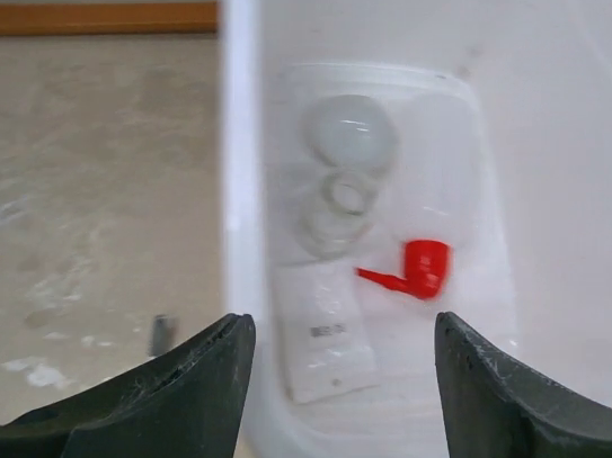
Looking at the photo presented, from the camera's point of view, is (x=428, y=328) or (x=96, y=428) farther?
(x=428, y=328)

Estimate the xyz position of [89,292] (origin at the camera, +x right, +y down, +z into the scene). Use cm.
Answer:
(-14.0, 4.2, 33.6)

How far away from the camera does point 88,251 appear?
13.57 inches

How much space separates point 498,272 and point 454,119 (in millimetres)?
129

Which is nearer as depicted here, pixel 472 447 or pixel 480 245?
pixel 472 447

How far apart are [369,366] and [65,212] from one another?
9.12 inches

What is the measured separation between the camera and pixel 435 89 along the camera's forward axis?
0.42m

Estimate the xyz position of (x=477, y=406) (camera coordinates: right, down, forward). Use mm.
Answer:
(33, 35, 90)

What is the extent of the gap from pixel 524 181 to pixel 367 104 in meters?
0.14

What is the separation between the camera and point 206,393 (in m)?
0.10

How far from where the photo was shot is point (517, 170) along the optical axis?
0.36m

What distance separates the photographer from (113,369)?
0.32 meters

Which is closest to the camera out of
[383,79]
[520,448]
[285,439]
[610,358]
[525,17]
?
[520,448]

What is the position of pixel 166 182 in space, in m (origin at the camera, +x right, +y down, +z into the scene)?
(-0.099, -0.033, 0.367)

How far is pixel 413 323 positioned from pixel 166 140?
227 millimetres

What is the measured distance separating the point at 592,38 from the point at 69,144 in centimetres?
36.0

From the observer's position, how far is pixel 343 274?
34.4 cm

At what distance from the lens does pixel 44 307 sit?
330mm

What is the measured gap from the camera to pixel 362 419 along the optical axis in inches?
12.74

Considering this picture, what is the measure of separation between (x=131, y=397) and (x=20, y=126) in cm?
34.6

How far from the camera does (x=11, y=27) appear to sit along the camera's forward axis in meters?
0.38

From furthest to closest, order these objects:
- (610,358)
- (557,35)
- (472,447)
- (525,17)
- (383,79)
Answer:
(383,79) > (525,17) > (557,35) > (610,358) > (472,447)

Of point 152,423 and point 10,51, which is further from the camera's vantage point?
point 10,51
